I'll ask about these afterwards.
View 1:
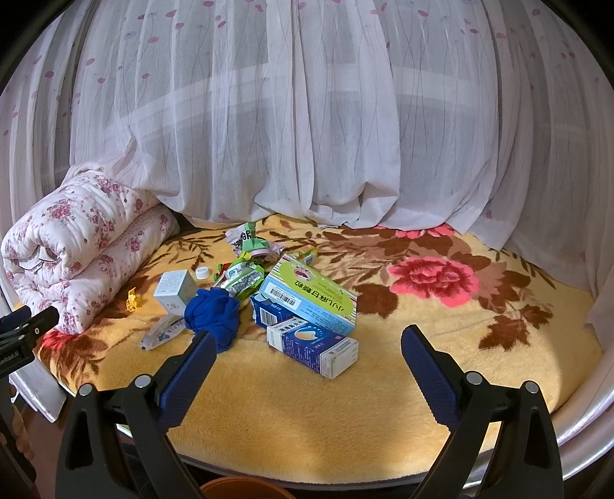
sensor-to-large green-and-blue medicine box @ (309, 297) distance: 319mm
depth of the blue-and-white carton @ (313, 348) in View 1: 258mm
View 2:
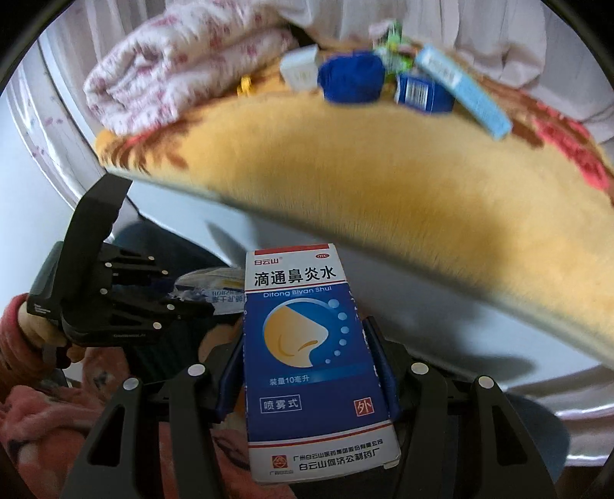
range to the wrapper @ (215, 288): 210mm
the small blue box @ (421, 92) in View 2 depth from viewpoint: 214mm
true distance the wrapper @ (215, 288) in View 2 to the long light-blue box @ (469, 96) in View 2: 354mm
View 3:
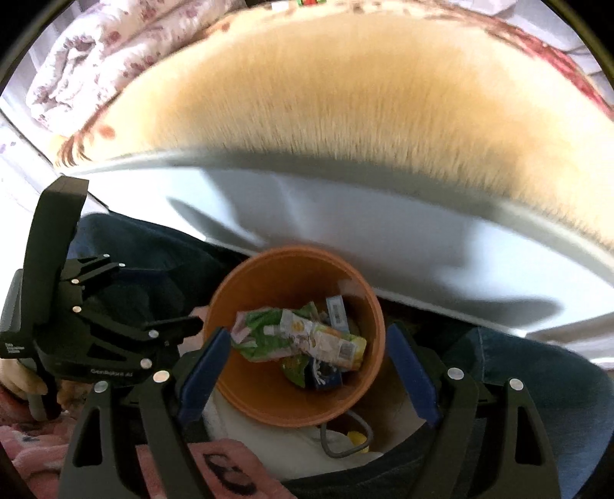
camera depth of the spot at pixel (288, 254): 316mm
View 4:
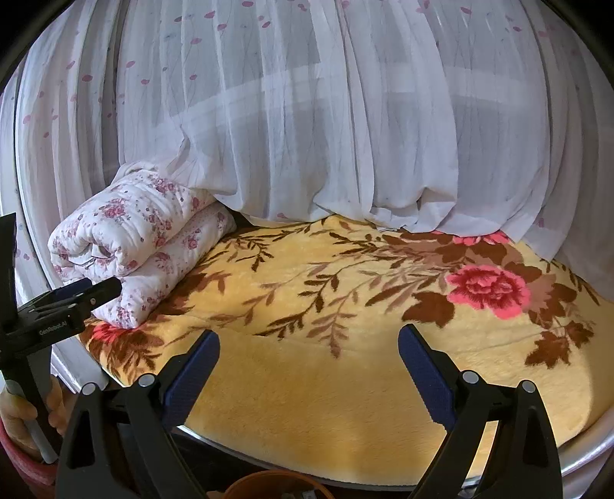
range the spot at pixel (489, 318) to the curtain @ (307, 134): 614mm
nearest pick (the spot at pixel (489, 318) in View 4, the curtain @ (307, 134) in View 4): the spot at pixel (489, 318) in View 4
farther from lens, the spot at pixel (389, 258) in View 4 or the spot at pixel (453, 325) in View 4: the spot at pixel (389, 258) in View 4
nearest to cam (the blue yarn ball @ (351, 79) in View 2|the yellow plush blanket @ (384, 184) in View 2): the yellow plush blanket
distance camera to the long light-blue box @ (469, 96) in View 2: 173mm
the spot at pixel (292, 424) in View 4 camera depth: 226mm
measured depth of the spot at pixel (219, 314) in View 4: 453mm
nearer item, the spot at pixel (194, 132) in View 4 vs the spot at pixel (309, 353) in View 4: the spot at pixel (309, 353) in View 4
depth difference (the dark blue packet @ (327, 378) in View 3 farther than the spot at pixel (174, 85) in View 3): 253mm
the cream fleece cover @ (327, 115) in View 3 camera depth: 90mm
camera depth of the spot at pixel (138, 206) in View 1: 524mm
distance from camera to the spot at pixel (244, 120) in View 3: 109mm
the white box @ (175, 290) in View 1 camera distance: 360mm
